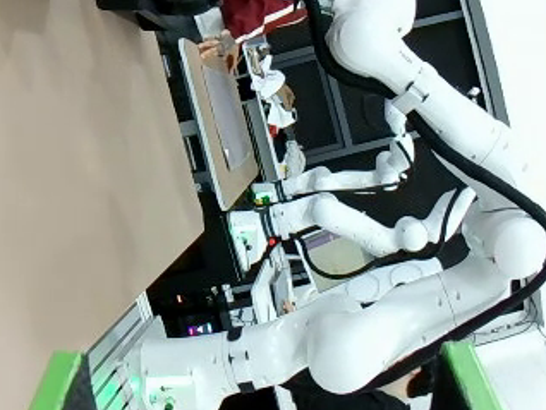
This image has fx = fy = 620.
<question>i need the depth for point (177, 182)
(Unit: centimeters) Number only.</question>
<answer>108.9</answer>
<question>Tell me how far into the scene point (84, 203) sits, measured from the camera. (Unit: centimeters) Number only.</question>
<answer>65.6</answer>
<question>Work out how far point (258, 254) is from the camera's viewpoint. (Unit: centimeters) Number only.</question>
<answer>231.4</answer>
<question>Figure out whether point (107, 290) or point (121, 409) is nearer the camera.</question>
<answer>point (107, 290)</answer>
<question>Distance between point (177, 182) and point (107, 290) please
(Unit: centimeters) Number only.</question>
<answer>44.9</answer>
